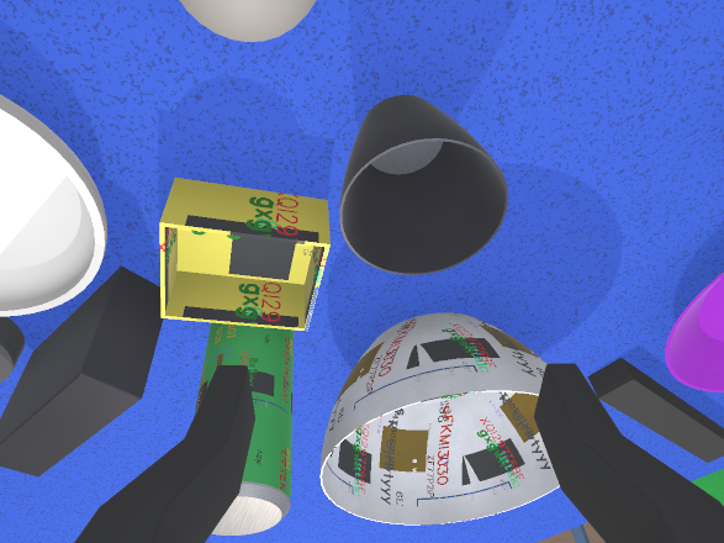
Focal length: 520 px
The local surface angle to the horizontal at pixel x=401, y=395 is 85 degrees.
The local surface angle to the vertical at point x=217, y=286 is 0 degrees.
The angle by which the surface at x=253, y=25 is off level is 37 degrees.
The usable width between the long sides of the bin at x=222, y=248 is 0.06 m.
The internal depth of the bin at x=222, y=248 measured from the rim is 0.04 m.
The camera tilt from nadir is 44 degrees.
